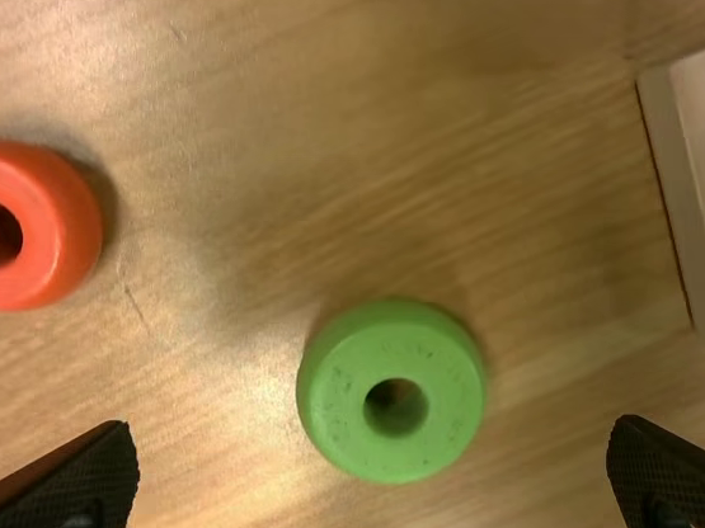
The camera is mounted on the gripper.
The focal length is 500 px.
### Please tell me the depth of the surface at (412,212) as seen from the camera. Measure in centimeters.
The depth is 14.1 centimeters.

### Let me check the distance from the desk at pixel (207,245) to the surface at (315,325). Measure in centimeters.
3.8 centimeters

### So how far away from us is the desk at pixel (207,245) in this picture, in centimeters?
14.1 centimeters or so.

### distance from camera to the surface at (315,325), in centimeters?
Roughly 14.7 centimeters.

